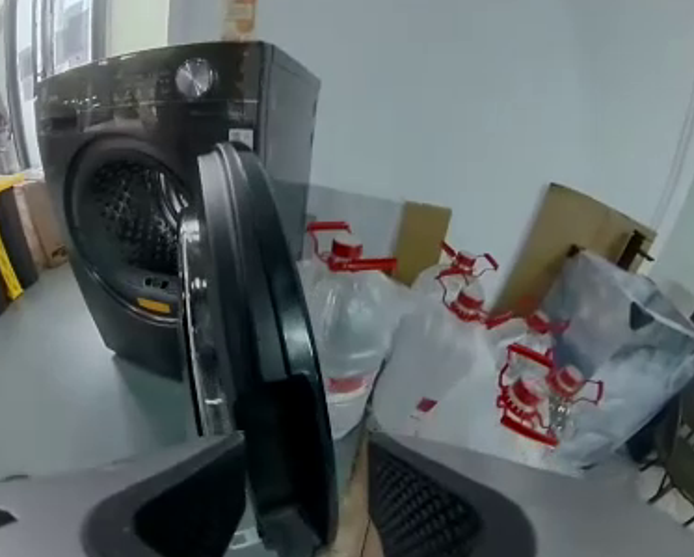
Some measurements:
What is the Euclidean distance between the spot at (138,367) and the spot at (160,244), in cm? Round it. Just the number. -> 49
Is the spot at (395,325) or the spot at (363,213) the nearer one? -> spot at (395,325)
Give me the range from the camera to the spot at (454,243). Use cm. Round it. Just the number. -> 124
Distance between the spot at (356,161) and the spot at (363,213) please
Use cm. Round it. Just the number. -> 28
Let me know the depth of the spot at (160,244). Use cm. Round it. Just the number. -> 60
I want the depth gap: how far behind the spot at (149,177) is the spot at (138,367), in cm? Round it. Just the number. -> 29
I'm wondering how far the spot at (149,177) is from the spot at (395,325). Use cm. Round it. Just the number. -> 61
